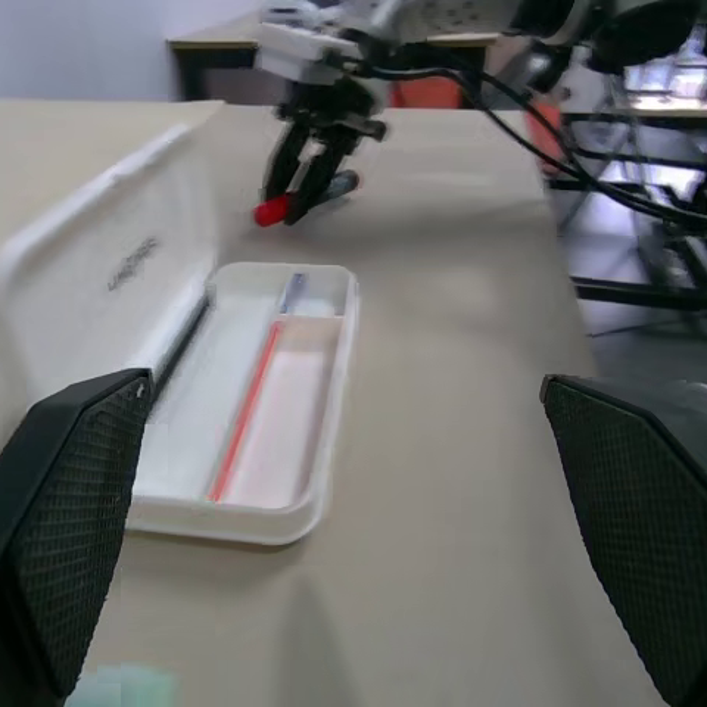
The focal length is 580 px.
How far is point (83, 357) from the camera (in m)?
0.223
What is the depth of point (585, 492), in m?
0.087
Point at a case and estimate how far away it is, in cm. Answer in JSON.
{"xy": [108, 286], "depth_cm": 23.7}
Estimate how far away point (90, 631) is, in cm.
7.3
